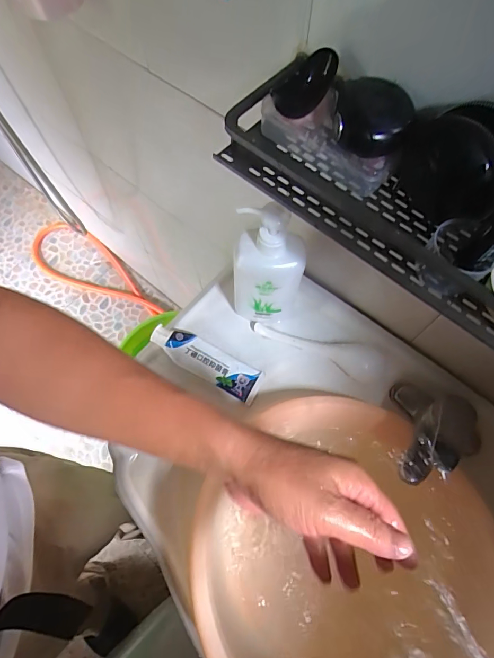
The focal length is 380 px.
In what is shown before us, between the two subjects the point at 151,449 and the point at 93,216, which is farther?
the point at 93,216

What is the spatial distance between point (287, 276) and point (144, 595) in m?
1.045

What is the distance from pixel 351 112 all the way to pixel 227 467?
0.279 meters

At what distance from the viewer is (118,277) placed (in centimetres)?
149.8

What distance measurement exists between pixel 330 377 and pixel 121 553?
0.970m

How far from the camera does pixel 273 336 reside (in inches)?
23.50

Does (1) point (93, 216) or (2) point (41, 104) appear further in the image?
(1) point (93, 216)

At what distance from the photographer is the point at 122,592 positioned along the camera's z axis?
1057 mm

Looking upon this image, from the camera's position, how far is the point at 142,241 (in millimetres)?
1187

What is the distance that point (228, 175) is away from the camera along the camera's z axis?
677 mm

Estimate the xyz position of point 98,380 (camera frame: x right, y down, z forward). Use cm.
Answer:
(-10.7, 3.7, 27.4)

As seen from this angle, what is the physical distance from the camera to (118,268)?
59.77 inches

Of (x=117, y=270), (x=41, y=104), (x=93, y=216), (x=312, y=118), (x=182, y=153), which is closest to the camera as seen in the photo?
(x=312, y=118)

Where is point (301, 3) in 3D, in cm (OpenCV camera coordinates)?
(5.3, -31.7, 37.2)

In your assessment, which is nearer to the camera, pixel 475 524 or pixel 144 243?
pixel 475 524

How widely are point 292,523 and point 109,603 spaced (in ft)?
3.546

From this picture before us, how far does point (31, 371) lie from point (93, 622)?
107.5cm

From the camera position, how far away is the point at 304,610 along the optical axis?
0.467 meters

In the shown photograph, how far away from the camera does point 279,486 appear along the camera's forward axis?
235 millimetres

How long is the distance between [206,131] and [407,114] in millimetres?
353

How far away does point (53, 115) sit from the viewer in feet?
2.979

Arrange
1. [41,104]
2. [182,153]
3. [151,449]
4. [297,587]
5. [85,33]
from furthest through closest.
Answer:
[41,104] → [182,153] → [85,33] → [297,587] → [151,449]

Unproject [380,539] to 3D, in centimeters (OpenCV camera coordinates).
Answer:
(8.2, 12.9, 23.4)
